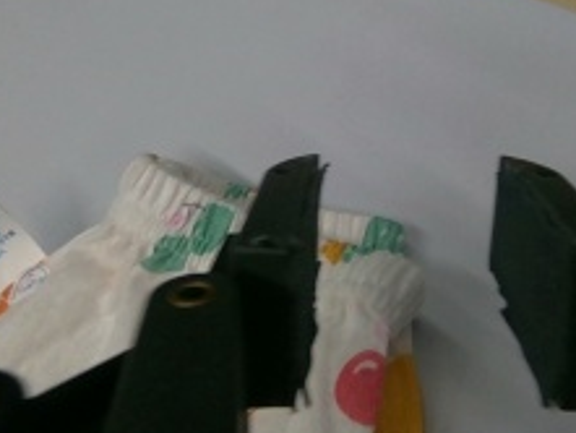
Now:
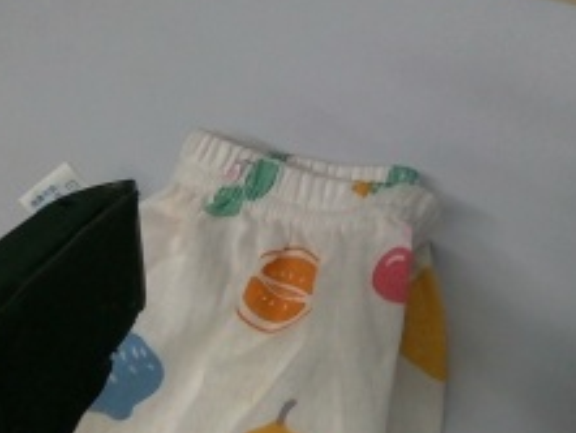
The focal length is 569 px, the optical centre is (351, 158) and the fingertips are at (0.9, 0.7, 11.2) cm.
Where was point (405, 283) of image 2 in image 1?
[376, 396]
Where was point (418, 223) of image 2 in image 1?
[396, 311]
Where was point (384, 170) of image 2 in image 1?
[362, 224]
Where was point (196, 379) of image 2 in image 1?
out of view
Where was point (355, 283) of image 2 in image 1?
[314, 391]
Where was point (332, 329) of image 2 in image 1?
out of view
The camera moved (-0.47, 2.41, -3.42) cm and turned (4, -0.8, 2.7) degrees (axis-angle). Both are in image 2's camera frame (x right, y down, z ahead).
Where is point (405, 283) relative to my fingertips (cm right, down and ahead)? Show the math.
Same point in image 1: (376, 396)
Lens distortion: small
Without the rotation = (376, 396) rotated by (-4, 0.8, -2.7) degrees = (397, 443)
Shift in y = 443 − 283 = 160 px
Pixels from centre = 443 − 158 = 285 px
Depth = (focal length × move down − pixels from centre × move ahead) ÷ shift = (569 × 2.41 − 285 × (-3.42)) ÷ 160 = (1371.29 − (-974.7)) ÷ 160 = 2345.99 ÷ 160 = 14.7 cm
Right of the camera = (x − centre x) × depth ÷ focal length = (405 − 351) × 14.7 ÷ 569 = 1.4 cm
Down from the camera = (y − centre y) × depth ÷ focal length = (283 − 158) × 14.7 ÷ 569 = 3.2 cm
Offset = (right, down, depth) − fingertips = (1.4, 3.2, 14.7) − (0.9, 0.7, 11.2) = (0.5, 2.5, 3.5) cm
If I closed now, would that point be between the fingertips? no
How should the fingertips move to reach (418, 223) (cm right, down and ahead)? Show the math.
Same point in image 1: (396, 311)
Lens distortion: small
Without the rotation = (396, 311) rotated by (-4, 0.8, -2.7) degrees = (413, 352)
Shift in y = 352 − 223 = 129 px
Pixels from centre = 352 − 158 = 194 px
Depth = (focal length × move down − pixels from centre × move ahead) ÷ shift = (569 × 2.41 − 194 × (-3.42)) ÷ 129 = (1371.29 − (-663.48)) ÷ 129 = 2034.77 ÷ 129 = 15.8 cm
Right of the camera = (x − centre x) × depth ÷ focal length = (418 − 351) × 15.8 ÷ 569 = 1.9 cm
Down from the camera = (y − centre y) × depth ÷ focal length = (223 − 158) × 15.8 ÷ 569 = 1.8 cm
Offset = (right, down, depth) − fingertips = (1.9, 1.8, 15.8) − (0.9, 0.7, 11.2) = (1.0, 1.1, 4.6) cm
If I closed now, would that point be between the fingertips? no
